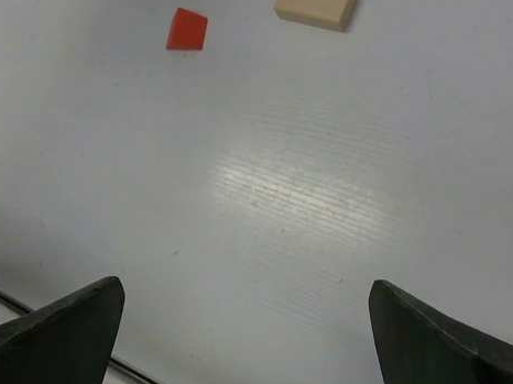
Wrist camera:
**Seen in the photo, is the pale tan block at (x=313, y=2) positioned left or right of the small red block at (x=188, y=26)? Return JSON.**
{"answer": "right"}

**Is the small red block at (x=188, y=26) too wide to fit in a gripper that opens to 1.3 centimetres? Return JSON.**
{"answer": true}

